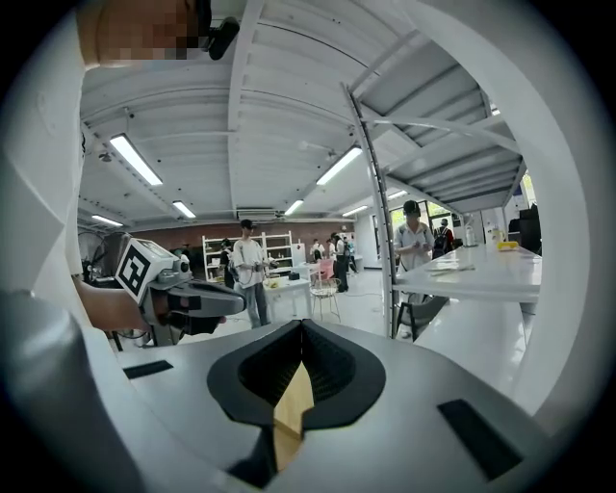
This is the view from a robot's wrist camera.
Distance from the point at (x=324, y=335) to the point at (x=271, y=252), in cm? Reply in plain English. I'd say 472 cm.
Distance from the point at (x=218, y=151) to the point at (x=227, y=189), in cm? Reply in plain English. I'd say 125 cm.
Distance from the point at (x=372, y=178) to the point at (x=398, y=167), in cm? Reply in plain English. I'd say 11 cm.
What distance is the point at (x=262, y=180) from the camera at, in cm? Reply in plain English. About 296 cm from the camera.
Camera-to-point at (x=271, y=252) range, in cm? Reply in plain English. 465 cm from the camera.
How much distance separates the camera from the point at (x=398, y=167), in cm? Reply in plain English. 45 cm.
